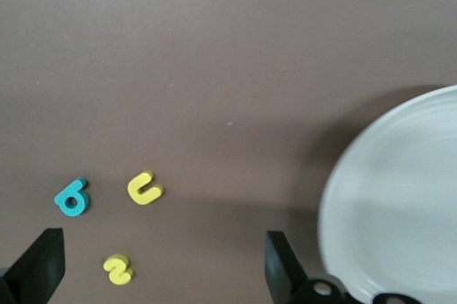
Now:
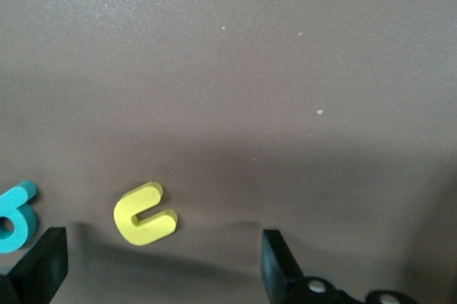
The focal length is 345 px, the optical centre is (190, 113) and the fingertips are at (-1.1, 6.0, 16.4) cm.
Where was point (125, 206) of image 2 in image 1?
[133, 185]
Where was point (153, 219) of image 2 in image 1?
[148, 190]
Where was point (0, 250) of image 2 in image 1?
[71, 215]
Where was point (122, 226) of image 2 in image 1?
[132, 195]
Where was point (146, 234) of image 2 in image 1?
[146, 198]
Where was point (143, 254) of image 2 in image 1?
[146, 209]
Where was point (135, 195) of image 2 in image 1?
[137, 178]
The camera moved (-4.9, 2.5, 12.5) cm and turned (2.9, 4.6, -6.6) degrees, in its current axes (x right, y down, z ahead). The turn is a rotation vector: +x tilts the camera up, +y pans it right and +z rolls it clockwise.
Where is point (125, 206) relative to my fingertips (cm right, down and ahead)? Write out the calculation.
Same point in image 1: (133, 185)
Lens distortion: small
With the camera's turn undone = (133, 185) rotated by (-2.9, -4.6, 6.6) degrees = (94, 196)
Parallax in x = 94 - 125 = -31 px
Pixels from centre = 94 - 190 = -96 px
Depth = (focal length * move right - pixels from centre * move ahead) / parallax = (345 * (-4.9) - (-96) * 12.5) / (-31) = (-1690.5 - (-1200)) / (-31) = -490.5 / (-31) = 15.8 cm
Right of the camera = (x - centre x) * depth / focal length = (125 - 190) * 15.8 / 345 = -3.0 cm
Down from the camera = (y - centre y) * depth / focal length = (206 - 113) * 15.8 / 345 = 4.3 cm
From the fingertips = (right, down, depth) - fingertips = (-3.0, 4.3, 15.8) - (-1.1, 6.0, 16.4) = (-1.9, -1.7, -0.6) cm
Is that point where the fingertips would close? maybe
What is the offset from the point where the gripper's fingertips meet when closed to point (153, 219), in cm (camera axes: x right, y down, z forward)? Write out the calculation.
Same point in image 1: (148, 190)
Lens distortion: small
With the camera's turn undone = (148, 190) rotated by (-2.9, -4.6, 6.6) degrees = (109, 203)
Parallax in x = 109 - 153 = -44 px
Pixels from centre = 109 - 190 = -81 px
Depth = (focal length * move right - pixels from centre * move ahead) / parallax = (345 * (-4.9) - (-81) * 12.5) / (-44) = (-1690.5 - (-1012.5)) / (-44) = -678 / (-44) = 15.4 cm
Right of the camera = (x - centre x) * depth / focal length = (153 - 190) * 15.4 / 345 = -1.7 cm
Down from the camera = (y - centre y) * depth / focal length = (219 - 113) * 15.4 / 345 = 4.7 cm
From the fingertips = (right, down, depth) - fingertips = (-1.7, 4.7, 15.4) - (-1.1, 6.0, 16.4) = (-0.6, -1.3, -1.0) cm
Is that point where the fingertips would close? maybe
